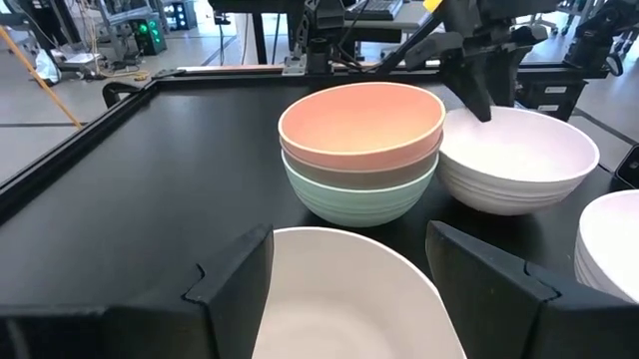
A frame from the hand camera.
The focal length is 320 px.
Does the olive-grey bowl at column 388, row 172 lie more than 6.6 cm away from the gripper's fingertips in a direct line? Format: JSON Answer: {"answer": true}
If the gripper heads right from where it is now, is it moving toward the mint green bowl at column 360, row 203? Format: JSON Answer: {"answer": true}
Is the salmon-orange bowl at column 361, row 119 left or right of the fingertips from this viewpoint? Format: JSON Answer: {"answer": "right"}
